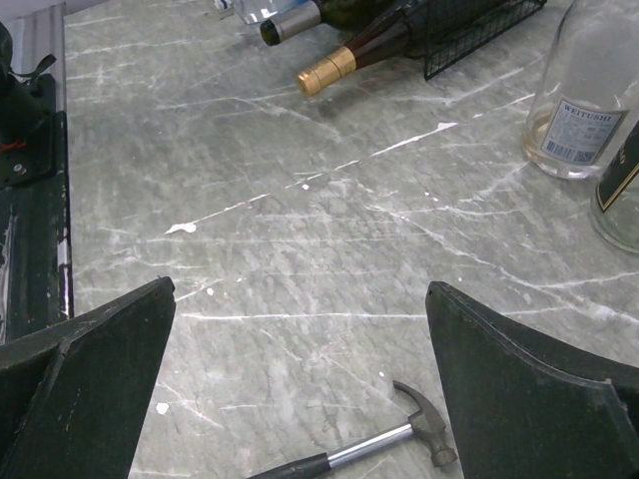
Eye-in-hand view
Moving straight from the camera at a steady speed, which of the gold cap near column 336, row 65 or the hammer near column 425, row 426 would be reached sooner? Answer: the hammer
Would rotating the camera to the left push the hammer near column 425, row 426 further from the centre of view? Answer: yes
